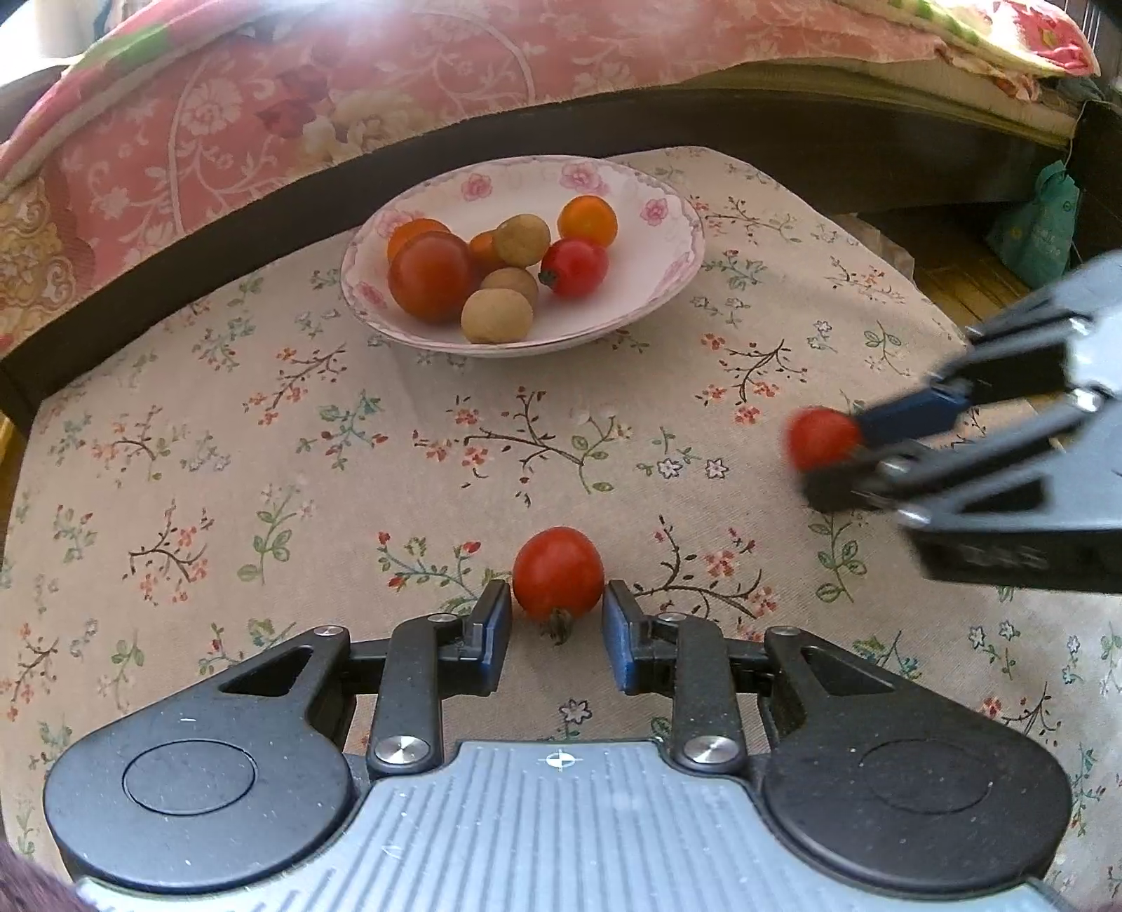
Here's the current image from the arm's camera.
Any idea how wide the red cherry tomato located at (x=574, y=267) is?
[A] 1.2 inches [B] 2.5 inches

[A] 1.2 inches

Along the viewing direction, how far away is the red cherry tomato located at (x=574, y=267)?
[A] 17.0 inches [B] 9.0 inches

[B] 9.0 inches

Tell me how far into the scene the white floral bowl sits, measured from the camera.
[A] 22.5 inches [B] 9.9 inches [C] 6.6 inches [D] 15.0 inches

[B] 9.9 inches

